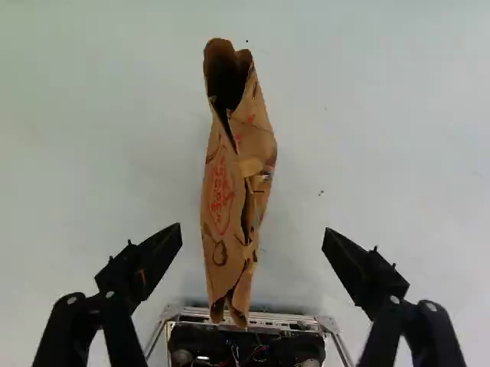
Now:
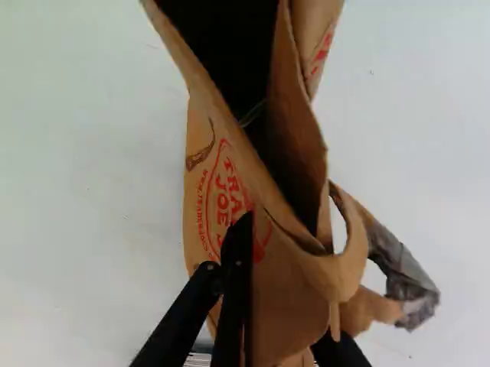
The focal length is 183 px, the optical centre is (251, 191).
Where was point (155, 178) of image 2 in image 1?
[187, 175]
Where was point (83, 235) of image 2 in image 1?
[133, 216]
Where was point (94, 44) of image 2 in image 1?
[154, 90]
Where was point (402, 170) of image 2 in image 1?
[354, 170]
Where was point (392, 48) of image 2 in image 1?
[341, 93]
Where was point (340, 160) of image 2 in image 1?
[311, 164]
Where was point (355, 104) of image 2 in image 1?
[319, 127]
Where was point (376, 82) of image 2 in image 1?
[331, 114]
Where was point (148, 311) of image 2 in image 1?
[174, 277]
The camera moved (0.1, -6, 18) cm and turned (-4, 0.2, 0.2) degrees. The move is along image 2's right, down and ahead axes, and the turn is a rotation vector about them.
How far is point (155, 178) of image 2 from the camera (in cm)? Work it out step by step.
Same point in image 1: (187, 175)
Lens distortion: small
Corrected for the turn = (187, 175) rotated by (4, -0.2, -0.2) degrees = (186, 162)
Disparity in x = 186 - 155 = 31 px
Pixels from centre = 186 - 251 = -65 px
Depth = (focal length × move right - pixels from centre × move ahead) / disparity = (183 × 0.1 - (-65) × 18) / 31 = (18.3 - (-1170)) / 31 = 1188.3 / 31 = 38.3 cm
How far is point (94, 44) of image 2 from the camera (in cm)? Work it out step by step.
Same point in image 1: (154, 90)
Lens distortion: too large to triangulate
Estimated depth ≈ 31.1 cm
